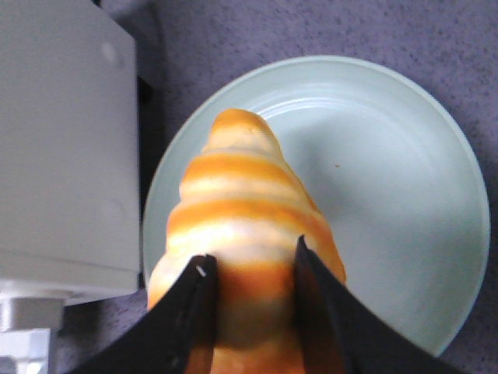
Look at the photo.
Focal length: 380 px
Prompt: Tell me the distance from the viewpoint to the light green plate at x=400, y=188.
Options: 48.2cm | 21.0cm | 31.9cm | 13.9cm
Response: 21.0cm

